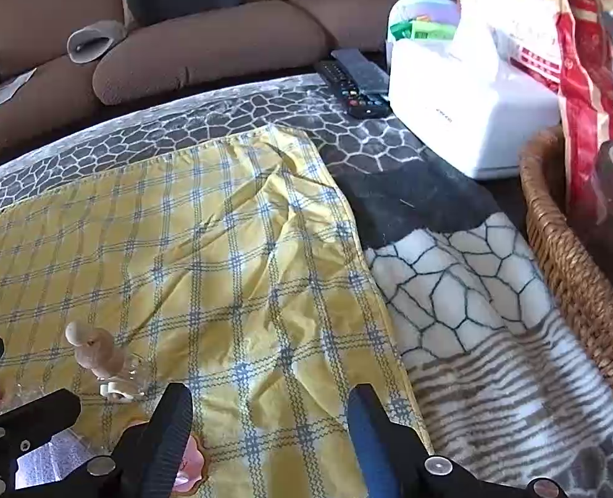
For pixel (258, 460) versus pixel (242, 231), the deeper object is pixel (242, 231).
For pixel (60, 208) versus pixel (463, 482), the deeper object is pixel (60, 208).
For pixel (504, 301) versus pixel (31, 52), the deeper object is pixel (31, 52).
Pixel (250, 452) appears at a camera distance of 177 millimetres.
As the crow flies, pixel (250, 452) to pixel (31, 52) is 1720 millimetres.
